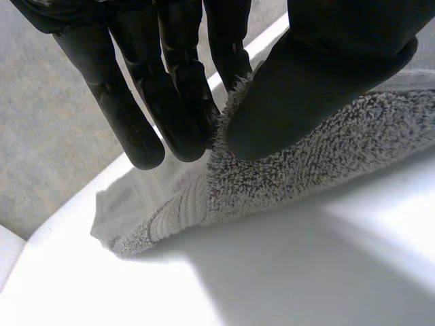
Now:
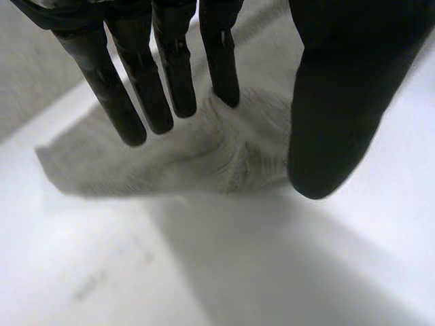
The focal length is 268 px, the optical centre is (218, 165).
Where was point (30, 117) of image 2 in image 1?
[108, 162]
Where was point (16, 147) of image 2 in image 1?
[95, 192]
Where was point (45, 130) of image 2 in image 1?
[121, 173]
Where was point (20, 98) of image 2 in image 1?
[101, 145]
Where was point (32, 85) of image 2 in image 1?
[112, 132]
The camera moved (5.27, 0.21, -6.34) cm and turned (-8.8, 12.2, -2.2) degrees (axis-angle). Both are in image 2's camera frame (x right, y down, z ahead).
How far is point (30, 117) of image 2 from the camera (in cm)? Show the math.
Match in image 1: (108, 162)
Lens distortion: small
With the camera's turn undone = (108, 162) rotated by (8.8, -12.2, 2.2) degrees = (32, 111)
Parallax in y = 111 − 117 = -6 px, too small to triangulate
Depth by eye ≈ 60.4 cm
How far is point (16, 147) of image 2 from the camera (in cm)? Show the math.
Match in image 1: (95, 192)
Lens distortion: small
With the camera's turn undone = (95, 192) rotated by (8.8, -12.2, 2.2) degrees = (17, 145)
Parallax in y = 145 − 147 = -2 px, too small to triangulate
Depth by eye ≈ 52.8 cm
